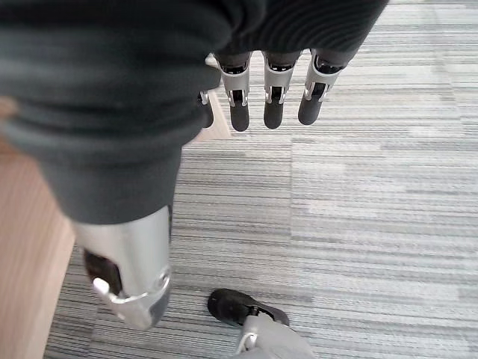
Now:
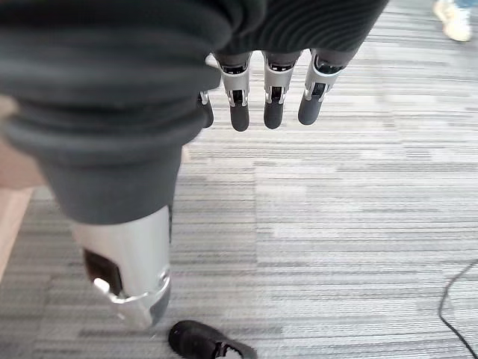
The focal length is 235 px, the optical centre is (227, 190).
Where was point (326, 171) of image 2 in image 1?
[370, 149]
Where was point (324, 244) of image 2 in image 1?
[361, 222]
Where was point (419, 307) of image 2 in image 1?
[462, 293]
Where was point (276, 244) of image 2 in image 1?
[311, 219]
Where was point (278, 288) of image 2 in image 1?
[310, 261]
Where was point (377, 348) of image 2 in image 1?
[410, 328]
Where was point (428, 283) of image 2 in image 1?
[474, 271]
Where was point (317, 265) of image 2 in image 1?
[352, 242]
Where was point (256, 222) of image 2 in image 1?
[291, 198]
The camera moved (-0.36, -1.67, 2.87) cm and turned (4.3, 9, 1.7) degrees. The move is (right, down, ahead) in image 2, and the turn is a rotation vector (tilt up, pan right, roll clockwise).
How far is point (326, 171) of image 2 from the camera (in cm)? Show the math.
In image 1: (370, 149)
Lens distortion: small
With the camera's turn undone = (370, 149) rotated by (-4.3, -9, -1.7) degrees = (321, 166)
Shift in x = 321 - 326 = -5 px, too small to triangulate
Depth by eye ≈ 63.1 cm
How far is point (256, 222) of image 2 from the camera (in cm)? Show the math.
In image 1: (291, 198)
Lens distortion: small
With the camera's turn undone = (291, 198) rotated by (-4.3, -9, -1.7) degrees = (253, 214)
Shift in y = 214 - 222 = -8 px, too small to triangulate
Depth by eye ≈ 57.2 cm
